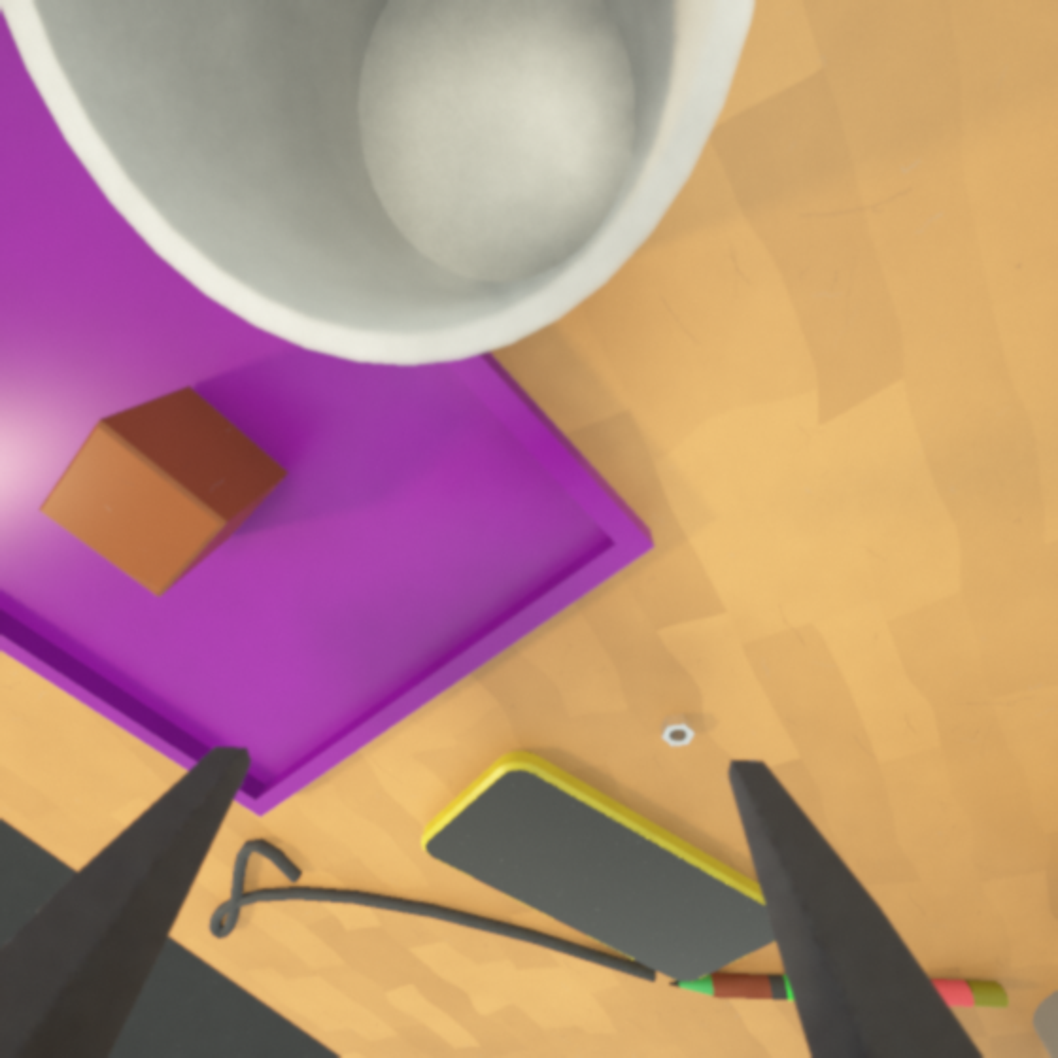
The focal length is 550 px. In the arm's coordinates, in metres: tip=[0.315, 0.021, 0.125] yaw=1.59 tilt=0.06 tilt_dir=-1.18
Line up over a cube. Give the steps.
Cube: pixel (161, 486)
Going straight down, the gripper lands at: (517, 592)
Gap right in the picture ≈ -0.079 m
Gap up in the picture ≈ 0.047 m
Picture right, in the arm's axes = (cos(yaw), sin(yaw)) = (cos(1.59), sin(1.59)) = (-0.019, 1.000)
Picture up, in the arm's axes = (-sin(yaw), cos(yaw)) = (-1.000, -0.019)
Move = gap right · picture right + gap up · picture up = -0.079 · (-0.019, 1.000) + 0.047 · (-1.000, -0.019) = (-0.045, -0.080) m
New position = tip + move = (0.315, 0.021) + (-0.045, -0.080) = (0.270, -0.059) m
Distance to move = √((-0.045)² + (-0.080)²) = 0.092 m
Lined up already (within 0.02 m)? 0.092 ≥ 0.02, so no
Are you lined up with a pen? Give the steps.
Pen: pixel (779, 989)
Going straight down, the gripper lands at: (517, 592)
Gap right in the picture ≈ 0.124 m
Gap up in the picture ≈ -0.214 m
Picture right, in the arm's axes = (cos(yaw), sin(yaw)) = (cos(1.59), sin(1.59)) = (-0.019, 1.000)
Picture up, in the arm's axes = (-sin(yaw), cos(yaw)) = (-1.000, -0.019)
Move = gap right · picture right + gap up · picture up = 0.124 · (-0.019, 1.000) + (-0.214) · (-1.000, -0.019) = (0.212, 0.128) m
New position = tip + move = (0.315, 0.021) + (0.212, 0.128) = (0.527, 0.149) m
Distance to move = √(0.212² + 0.128²) = 0.248 m
Lined up (within 0.02 m)? 0.248 ≥ 0.02, so no
